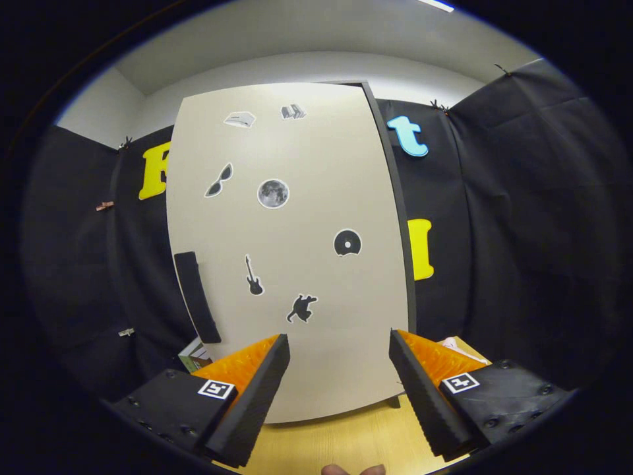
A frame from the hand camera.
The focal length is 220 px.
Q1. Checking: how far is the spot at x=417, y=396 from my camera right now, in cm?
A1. approx. 6.9 cm

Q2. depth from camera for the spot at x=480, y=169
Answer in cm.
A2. approx. 81.0 cm

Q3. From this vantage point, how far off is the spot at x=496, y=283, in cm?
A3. approx. 76.4 cm

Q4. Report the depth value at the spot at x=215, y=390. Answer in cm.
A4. approx. 6.2 cm

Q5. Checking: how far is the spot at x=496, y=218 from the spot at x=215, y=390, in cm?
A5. approx. 114.3 cm

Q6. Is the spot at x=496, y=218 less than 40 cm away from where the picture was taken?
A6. no

